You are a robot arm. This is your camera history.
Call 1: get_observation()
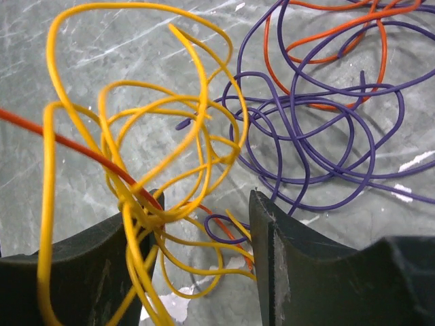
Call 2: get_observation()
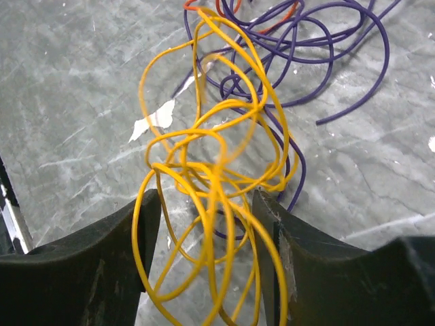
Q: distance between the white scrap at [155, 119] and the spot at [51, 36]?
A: 14 cm
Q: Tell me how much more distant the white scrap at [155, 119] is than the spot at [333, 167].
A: 4 cm
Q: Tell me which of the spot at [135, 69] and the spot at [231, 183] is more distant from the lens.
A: the spot at [135, 69]
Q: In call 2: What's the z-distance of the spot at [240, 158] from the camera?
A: 16 cm
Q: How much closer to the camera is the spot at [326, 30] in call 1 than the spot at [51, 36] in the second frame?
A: 8 cm
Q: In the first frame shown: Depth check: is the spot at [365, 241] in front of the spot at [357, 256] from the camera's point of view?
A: no
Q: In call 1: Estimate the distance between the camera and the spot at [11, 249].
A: 22 cm
